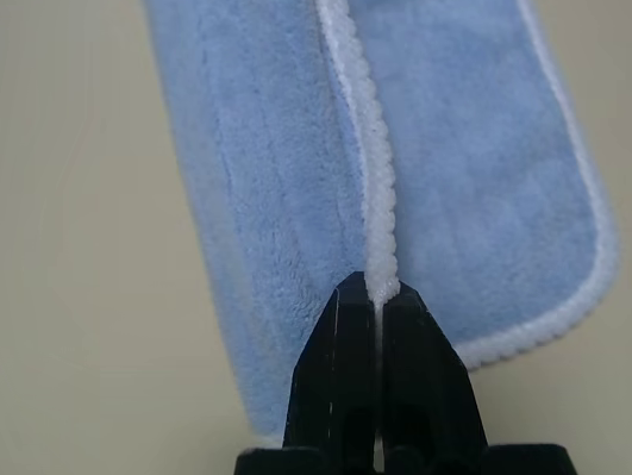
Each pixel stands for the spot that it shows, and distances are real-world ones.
The Euclidean distance from pixel (339, 76) to pixel (383, 83) measures 16 mm.
Pixel (588, 177) is at a depth of 169 mm.
Straight-line distance, pixel (614, 295) to pixel (157, 151): 166 mm.
Between pixel (588, 177) and pixel (280, 277), the distance is 120 mm.
The image puts pixel (383, 83) at a depth of 151 mm.
Between pixel (614, 295) and pixel (280, 277), the one lying at greater depth is pixel (614, 295).
The depth of pixel (346, 92) is 142 mm.
